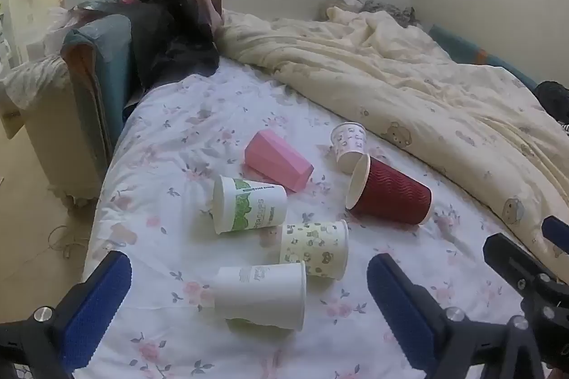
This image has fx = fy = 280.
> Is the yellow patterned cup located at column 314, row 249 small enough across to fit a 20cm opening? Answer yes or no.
Yes
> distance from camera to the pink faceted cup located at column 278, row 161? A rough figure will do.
41cm
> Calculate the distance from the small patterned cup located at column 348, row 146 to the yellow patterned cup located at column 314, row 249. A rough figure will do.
24cm
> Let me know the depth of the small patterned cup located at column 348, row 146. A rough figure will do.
45cm
